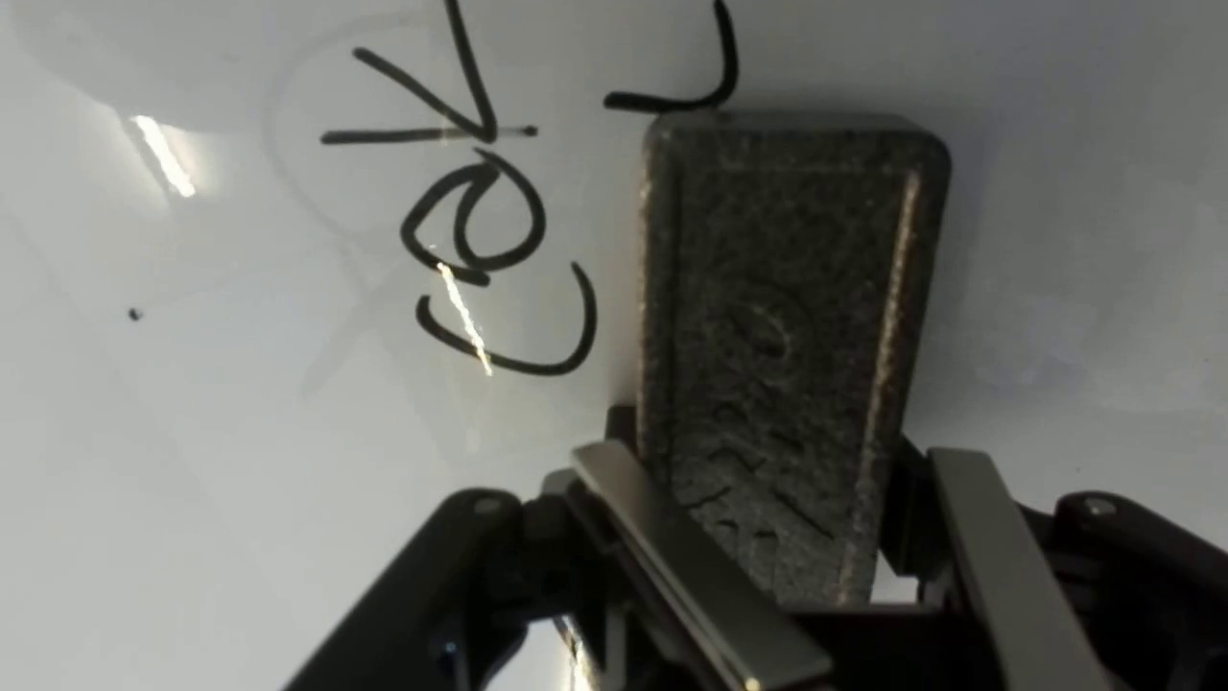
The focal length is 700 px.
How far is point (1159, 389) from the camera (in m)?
0.166
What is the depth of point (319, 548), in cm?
18.5
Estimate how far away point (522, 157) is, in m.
0.143
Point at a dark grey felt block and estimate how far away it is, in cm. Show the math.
Location: (794, 198)
Opposite edges: (641, 355), (913, 363)
Size in the image = √((913 − 641)² + (363 − 355)²) = 272 px
Physical size ≈ 4.8 cm
Distance from the camera = focal length × physical size / size in the image = 700 × 4.8 / 272 = 12.4 cm
